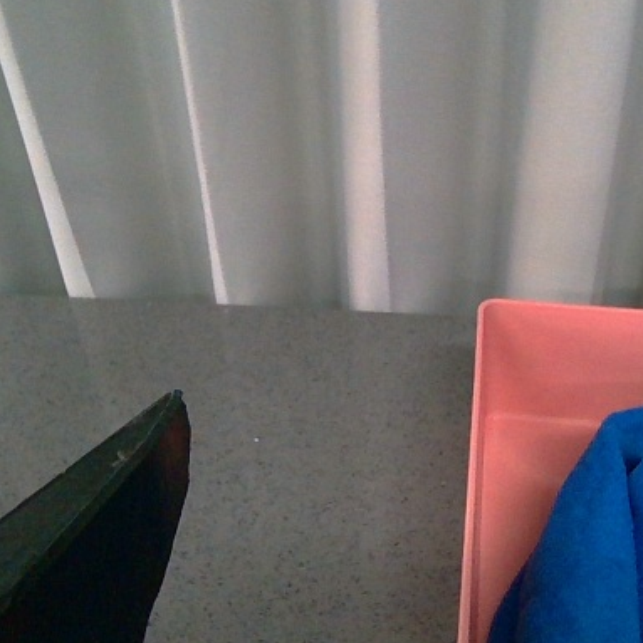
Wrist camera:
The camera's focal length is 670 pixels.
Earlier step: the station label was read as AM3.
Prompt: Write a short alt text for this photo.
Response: A blue cloth sits in a pink bin on a speckled grey surface in front of a pale curtain.

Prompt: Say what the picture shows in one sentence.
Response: A dark gripper finger reaches in from the lower left over a speckled grey surface, with a pink container holding blue fabric on the right and light curtains behind.

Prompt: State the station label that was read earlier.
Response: AM3

Prompt: Lateral offset, tool tip to the bin at pixel (502, 408)? Answer in metres.
Response: right 0.070 metres

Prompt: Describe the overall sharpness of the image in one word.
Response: Soft

